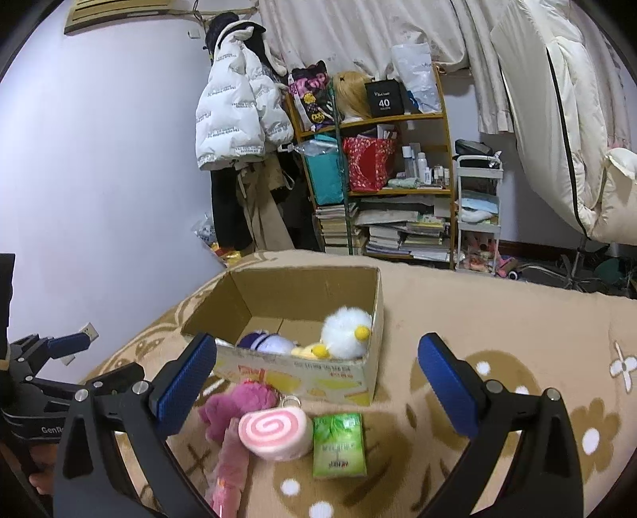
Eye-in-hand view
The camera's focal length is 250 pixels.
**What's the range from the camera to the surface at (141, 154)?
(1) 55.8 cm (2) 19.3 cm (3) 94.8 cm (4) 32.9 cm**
(3) 94.8 cm

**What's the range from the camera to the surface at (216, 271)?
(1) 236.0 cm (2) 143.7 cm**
(2) 143.7 cm

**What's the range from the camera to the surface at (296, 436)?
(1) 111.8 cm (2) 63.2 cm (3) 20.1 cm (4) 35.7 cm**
(3) 20.1 cm

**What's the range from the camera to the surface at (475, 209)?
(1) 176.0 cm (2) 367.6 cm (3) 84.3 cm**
(3) 84.3 cm

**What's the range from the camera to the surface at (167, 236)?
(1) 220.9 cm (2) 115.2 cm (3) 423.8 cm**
(2) 115.2 cm

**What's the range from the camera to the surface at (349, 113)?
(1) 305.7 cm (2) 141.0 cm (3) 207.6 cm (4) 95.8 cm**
(4) 95.8 cm

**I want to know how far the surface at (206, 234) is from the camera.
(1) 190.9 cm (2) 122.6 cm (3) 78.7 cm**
(2) 122.6 cm

